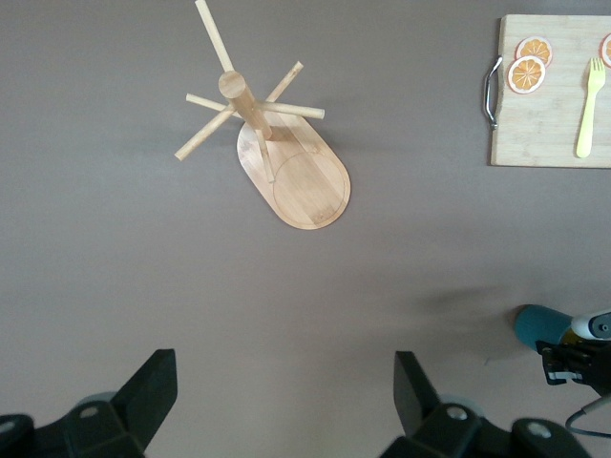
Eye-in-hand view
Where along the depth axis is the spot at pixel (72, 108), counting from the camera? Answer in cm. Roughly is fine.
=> 61 cm, roughly.
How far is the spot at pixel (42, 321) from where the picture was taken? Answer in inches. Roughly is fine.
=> Estimated at 25 in.
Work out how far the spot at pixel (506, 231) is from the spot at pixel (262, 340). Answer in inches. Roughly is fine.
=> approx 19 in
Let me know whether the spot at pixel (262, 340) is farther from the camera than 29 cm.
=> Yes
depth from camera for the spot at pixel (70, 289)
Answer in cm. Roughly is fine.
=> Approximately 64 cm.
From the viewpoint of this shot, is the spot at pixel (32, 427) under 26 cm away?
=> Yes
